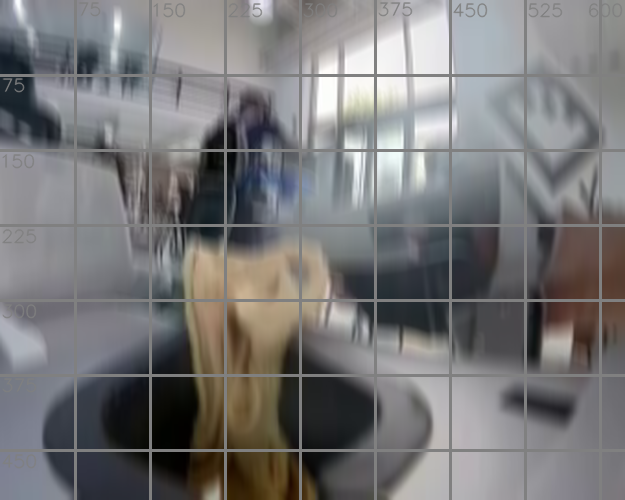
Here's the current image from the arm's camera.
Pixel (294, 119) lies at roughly five hundred seventy centimetres from the camera.
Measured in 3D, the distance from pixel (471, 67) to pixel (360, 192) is two hundred seventy-four centimetres.
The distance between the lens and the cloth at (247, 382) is ten centimetres.
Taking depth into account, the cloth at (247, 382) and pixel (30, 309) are seventy-four centimetres apart.
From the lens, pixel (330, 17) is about four hundred twenty-one centimetres away.
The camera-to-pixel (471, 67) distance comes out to three hundred sixteen centimetres.
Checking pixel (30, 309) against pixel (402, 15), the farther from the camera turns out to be pixel (402, 15).
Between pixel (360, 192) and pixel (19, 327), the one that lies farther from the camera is pixel (360, 192).
